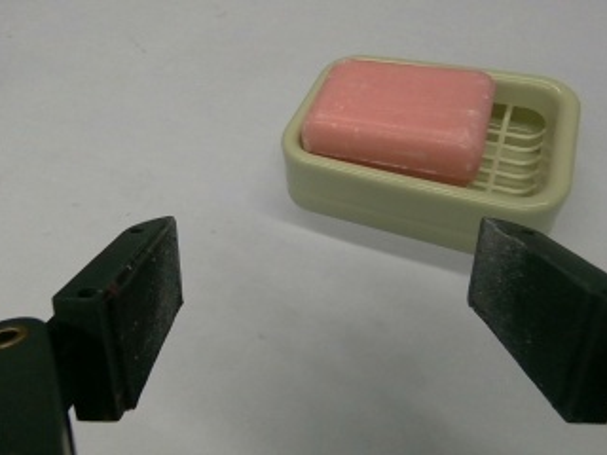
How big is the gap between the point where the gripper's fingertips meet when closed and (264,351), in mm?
75

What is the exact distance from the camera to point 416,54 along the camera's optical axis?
270 millimetres

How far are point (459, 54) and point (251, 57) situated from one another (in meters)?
0.14

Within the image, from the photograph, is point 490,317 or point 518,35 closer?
point 490,317

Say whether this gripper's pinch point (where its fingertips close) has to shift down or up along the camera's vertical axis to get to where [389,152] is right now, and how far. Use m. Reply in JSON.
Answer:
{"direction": "up", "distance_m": 0.038}

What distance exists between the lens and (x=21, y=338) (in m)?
0.06

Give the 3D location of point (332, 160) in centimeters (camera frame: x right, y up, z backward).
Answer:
(1.3, 2.9, -18.1)

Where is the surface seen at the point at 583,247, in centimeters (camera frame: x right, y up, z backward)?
(11.9, -0.9, -17.9)

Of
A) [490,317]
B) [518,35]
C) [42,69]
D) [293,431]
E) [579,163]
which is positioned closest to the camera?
[490,317]

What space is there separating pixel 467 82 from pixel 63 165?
236mm

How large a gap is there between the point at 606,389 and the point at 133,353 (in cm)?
8.1

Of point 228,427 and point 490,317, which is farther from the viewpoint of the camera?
point 228,427

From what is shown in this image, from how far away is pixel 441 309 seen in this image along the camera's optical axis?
170 millimetres

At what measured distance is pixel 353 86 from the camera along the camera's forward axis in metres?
0.19

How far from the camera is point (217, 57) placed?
0.30m

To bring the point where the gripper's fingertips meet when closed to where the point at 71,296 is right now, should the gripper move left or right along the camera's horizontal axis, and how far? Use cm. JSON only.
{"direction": "left", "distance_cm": 4.2}

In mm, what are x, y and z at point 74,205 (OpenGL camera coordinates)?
(-132, 13, -233)

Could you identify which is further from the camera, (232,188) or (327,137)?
(232,188)

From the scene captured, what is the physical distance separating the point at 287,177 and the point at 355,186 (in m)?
0.04

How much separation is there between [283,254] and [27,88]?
0.27m

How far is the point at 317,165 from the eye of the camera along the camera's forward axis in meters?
0.18

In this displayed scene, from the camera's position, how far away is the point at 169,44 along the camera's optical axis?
1.050 ft

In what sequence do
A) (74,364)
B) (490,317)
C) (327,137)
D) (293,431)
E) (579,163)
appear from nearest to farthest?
(74,364), (490,317), (293,431), (327,137), (579,163)

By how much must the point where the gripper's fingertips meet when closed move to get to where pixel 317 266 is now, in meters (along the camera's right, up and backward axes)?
(0.001, -0.011, -0.076)

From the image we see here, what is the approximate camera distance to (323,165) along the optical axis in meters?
0.18

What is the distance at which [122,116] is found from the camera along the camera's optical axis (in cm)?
27.5
